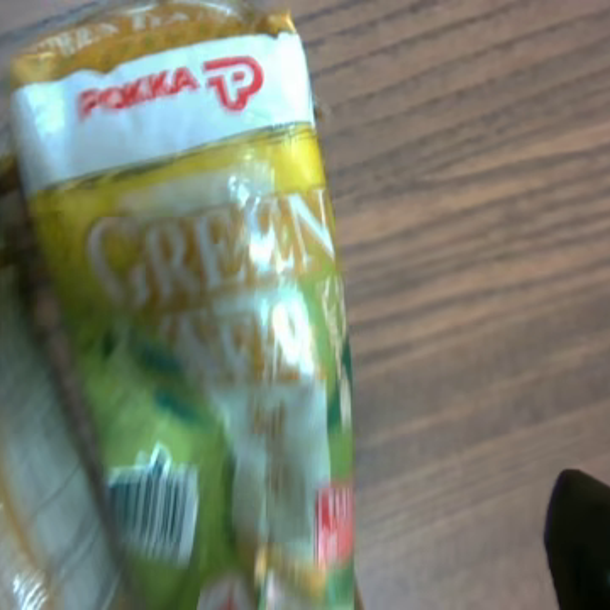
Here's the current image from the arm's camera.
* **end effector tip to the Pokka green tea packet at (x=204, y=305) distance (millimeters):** 35
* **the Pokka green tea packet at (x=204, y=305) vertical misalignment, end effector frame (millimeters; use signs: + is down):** -31
